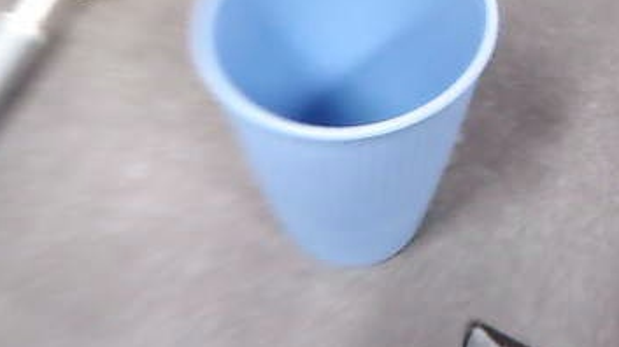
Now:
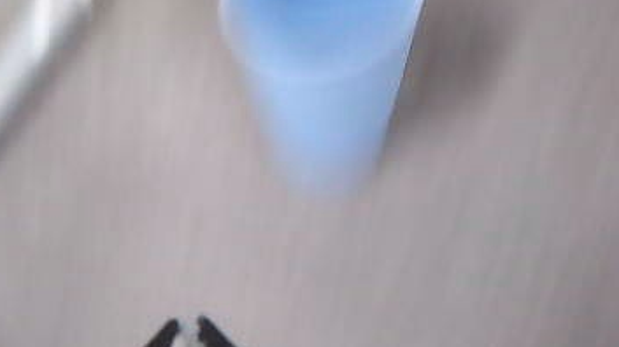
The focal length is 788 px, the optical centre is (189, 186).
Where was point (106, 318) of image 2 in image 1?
out of view
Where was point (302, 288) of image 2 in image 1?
out of view
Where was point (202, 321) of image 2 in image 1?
on the gripper
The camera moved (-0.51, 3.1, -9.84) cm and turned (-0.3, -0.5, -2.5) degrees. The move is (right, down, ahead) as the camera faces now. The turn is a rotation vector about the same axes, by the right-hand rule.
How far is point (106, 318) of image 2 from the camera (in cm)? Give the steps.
Same point in image 1: out of view, so can't triangulate
Depth by eye ≈ 38.5 cm
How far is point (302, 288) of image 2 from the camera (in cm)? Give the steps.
Same point in image 1: out of view, so can't triangulate
Depth by eye ≈ 37.6 cm
